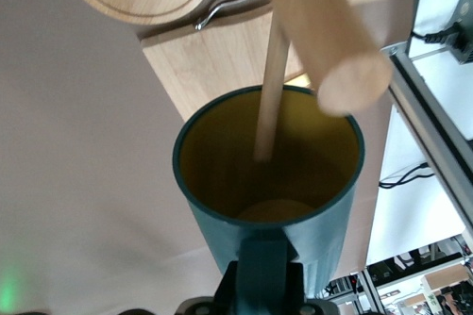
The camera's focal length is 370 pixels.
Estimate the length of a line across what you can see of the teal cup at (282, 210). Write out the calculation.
Real size: about 7.1 cm
Edges: (207, 244), (357, 178)
Apparent size = sqrt((357 - 207)^2 + (244 - 178)^2) = 164 px
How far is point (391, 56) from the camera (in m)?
0.517
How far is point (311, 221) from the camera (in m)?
0.140
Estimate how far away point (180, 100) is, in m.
0.465
